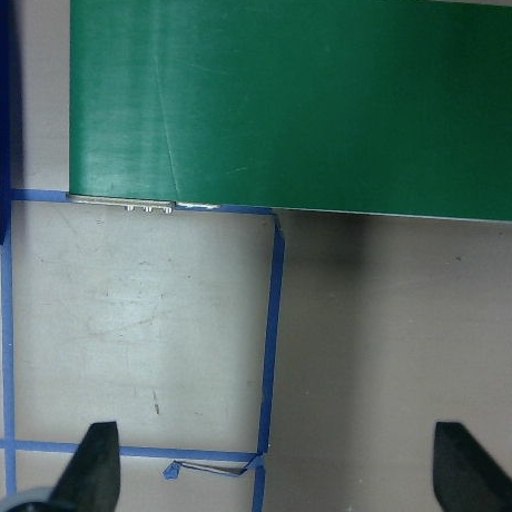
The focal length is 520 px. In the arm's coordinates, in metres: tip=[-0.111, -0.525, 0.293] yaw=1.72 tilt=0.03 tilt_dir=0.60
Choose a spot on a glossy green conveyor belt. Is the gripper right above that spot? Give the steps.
Glossy green conveyor belt: at (217, 94)
Spot straight below the gripper: (253, 264)
Error right in the picture ≈ -0.025 m
Error up in the picture ≈ 0.136 m
Picture right, in the arm's axes = (cos(yaw), sin(yaw)) = (cos(1.72), sin(1.72)) = (-0.149, 0.989)
Picture up, in the arm's axes = (-sin(yaw), cos(yaw)) = (-0.989, -0.149)
Move = error right × picture right + error up × picture up = -0.025 × (-0.149, 0.989) + 0.136 × (-0.989, -0.149) = (-0.131, -0.045) m
Goal = tip + move = (-0.111, -0.525) + (-0.131, -0.045) = (-0.242, -0.570) m
Length of the move = √((-0.131)² + (-0.045)²) = 0.139 m
Lined up (within 0.02 m)? 0.139 ≥ 0.02, so no
